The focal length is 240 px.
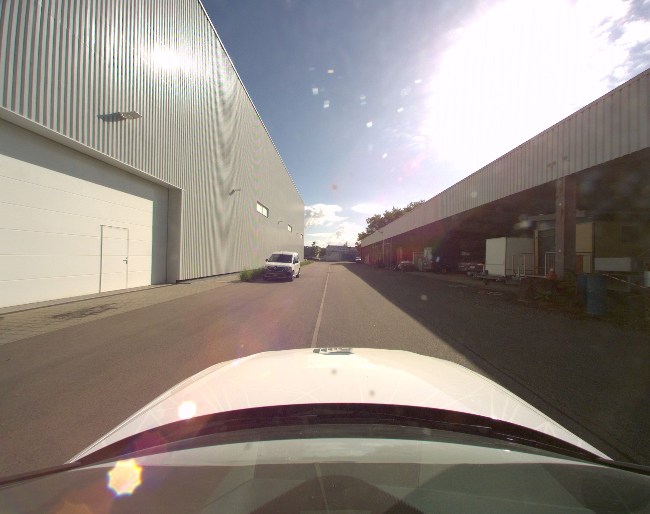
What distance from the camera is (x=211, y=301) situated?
7739 mm

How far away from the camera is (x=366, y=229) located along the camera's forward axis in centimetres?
6502

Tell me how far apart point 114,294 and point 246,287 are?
15.1 ft

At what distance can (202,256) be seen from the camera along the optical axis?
13.5m

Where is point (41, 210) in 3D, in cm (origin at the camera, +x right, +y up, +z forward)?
(-772, 118, 652)

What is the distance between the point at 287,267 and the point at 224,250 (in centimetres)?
496

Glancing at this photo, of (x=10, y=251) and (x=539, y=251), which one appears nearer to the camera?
(x=10, y=251)

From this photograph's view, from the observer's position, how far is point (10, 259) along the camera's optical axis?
19.4 ft

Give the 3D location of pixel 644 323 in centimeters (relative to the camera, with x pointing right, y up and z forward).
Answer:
(665, -141, 513)

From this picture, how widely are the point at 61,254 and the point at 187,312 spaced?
4.51 metres

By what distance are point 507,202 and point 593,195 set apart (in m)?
4.03

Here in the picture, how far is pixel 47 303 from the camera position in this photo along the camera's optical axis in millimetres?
6508

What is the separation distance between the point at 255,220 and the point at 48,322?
59.5 feet

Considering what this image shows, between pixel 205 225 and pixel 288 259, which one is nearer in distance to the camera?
pixel 205 225

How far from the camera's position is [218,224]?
1525 centimetres

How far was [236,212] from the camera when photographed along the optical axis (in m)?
18.0

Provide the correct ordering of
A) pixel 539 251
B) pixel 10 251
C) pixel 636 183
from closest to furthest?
pixel 10 251 → pixel 539 251 → pixel 636 183

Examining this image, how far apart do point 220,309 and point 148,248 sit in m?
6.19

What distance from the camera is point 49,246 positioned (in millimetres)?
6698

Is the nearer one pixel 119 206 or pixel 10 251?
pixel 10 251

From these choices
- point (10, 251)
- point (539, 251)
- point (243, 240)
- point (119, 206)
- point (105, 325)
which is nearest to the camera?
point (105, 325)

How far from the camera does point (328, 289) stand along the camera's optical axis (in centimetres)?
1153

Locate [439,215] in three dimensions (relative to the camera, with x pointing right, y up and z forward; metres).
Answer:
(7.33, 2.64, 16.13)
